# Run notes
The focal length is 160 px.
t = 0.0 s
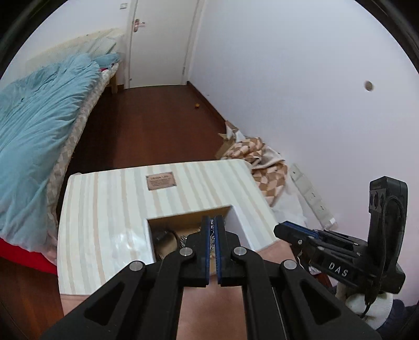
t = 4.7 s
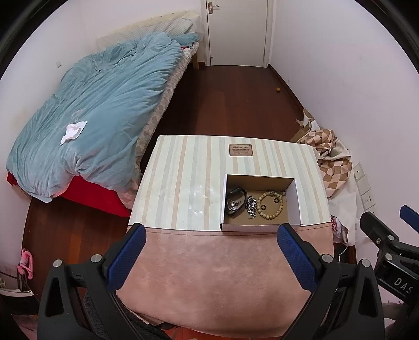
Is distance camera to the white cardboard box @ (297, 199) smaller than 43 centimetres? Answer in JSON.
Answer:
{"result": true}
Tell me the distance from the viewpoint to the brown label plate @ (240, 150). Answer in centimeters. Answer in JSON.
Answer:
{"result_cm": 50.2}
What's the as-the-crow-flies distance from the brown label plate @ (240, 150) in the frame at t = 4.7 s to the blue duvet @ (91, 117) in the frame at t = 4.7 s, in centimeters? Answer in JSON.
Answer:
{"result_cm": 51.9}
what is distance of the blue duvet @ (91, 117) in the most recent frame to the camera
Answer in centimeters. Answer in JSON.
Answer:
{"result_cm": 40.5}
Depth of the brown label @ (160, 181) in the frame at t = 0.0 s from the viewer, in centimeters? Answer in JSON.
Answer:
{"result_cm": 41.2}
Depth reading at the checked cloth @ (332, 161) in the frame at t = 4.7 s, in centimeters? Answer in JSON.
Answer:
{"result_cm": 71.2}
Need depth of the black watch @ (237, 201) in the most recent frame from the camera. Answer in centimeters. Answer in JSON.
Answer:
{"result_cm": 41.2}
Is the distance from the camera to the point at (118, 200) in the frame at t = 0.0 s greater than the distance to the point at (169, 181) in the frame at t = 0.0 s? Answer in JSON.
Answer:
{"result": false}
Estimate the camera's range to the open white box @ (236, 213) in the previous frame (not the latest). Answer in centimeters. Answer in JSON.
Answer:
{"result_cm": 31.4}
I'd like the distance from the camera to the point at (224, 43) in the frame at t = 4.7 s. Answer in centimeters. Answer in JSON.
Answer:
{"result_cm": 164.4}
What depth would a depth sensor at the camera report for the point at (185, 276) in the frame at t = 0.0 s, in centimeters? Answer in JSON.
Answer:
{"result_cm": 6.3}
